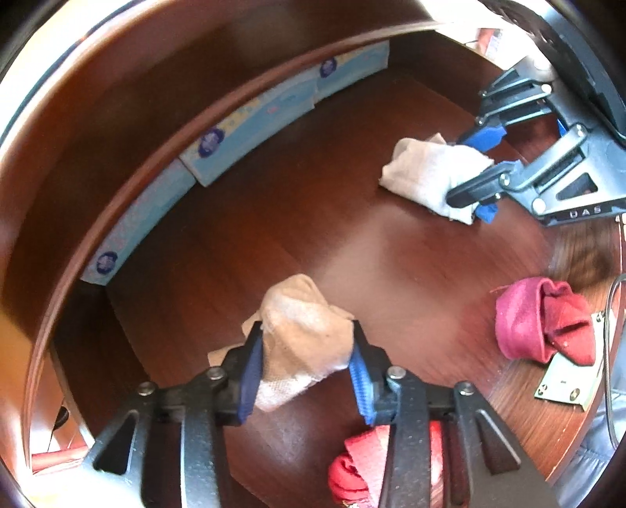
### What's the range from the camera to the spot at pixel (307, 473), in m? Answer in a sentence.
The range from the camera to the spot at pixel (307, 473) is 0.135 m.

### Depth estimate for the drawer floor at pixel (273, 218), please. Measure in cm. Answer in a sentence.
From the lens, the drawer floor at pixel (273, 218) is about 19.0 cm away.

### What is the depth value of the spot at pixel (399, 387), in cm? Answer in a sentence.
In this image, the depth of the spot at pixel (399, 387) is roughly 7.1 cm.

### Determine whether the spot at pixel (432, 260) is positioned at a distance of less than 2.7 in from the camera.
nope

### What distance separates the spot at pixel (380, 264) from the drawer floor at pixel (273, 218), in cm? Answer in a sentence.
The Euclidean distance from the spot at pixel (380, 264) to the drawer floor at pixel (273, 218) measures 9.2 cm.

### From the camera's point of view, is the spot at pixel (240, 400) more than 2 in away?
yep

